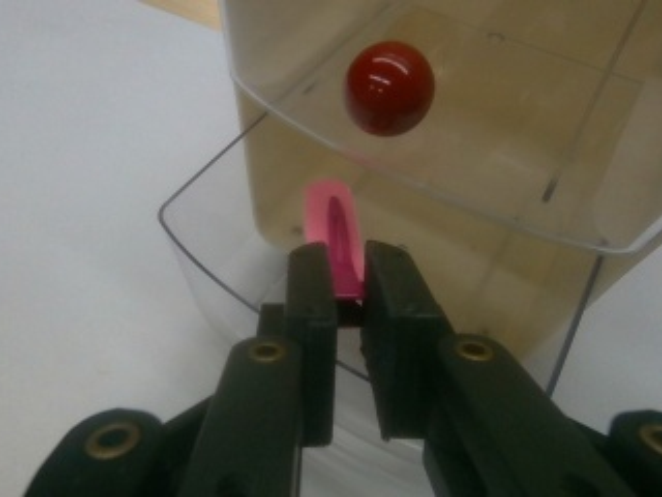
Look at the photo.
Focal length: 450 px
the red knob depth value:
0.08 m
